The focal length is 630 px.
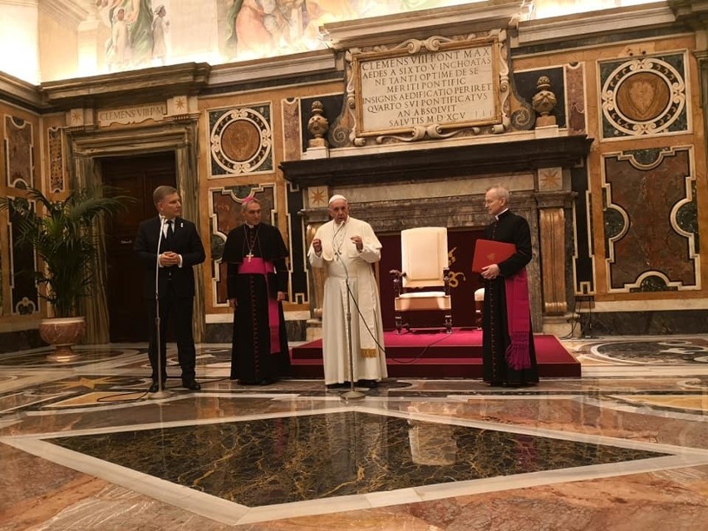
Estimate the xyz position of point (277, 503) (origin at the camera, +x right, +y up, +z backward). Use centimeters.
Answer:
(-27, -84, -224)

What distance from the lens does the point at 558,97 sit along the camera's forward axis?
770cm

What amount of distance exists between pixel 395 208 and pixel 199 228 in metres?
2.76

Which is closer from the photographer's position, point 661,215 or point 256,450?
point 256,450

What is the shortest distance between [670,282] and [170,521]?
6.82 m

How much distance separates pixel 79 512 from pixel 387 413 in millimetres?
1851

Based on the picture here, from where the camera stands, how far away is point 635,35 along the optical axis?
24.6ft

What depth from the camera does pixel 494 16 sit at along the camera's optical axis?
7.71m

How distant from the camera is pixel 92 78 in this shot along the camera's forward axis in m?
8.92

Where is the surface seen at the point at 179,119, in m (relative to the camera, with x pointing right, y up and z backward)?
(-2.43, 2.03, -8.80)

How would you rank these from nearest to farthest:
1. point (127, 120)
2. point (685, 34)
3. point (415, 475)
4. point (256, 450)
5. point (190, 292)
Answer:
point (415, 475), point (256, 450), point (190, 292), point (685, 34), point (127, 120)

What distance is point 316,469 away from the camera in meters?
2.63

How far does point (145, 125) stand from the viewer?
896cm

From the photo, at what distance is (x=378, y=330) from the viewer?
4.66 meters

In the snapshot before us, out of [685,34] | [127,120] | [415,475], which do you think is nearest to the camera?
[415,475]

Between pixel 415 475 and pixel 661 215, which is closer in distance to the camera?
pixel 415 475

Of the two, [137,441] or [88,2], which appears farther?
[88,2]

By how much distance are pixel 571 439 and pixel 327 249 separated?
2.34 m

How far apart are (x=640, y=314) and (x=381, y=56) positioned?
4.50 m

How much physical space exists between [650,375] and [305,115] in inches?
217

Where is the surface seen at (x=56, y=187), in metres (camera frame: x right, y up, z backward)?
(-4.36, 1.14, -9.30)

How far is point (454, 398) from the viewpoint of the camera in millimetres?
4105

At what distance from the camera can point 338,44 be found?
27.2ft
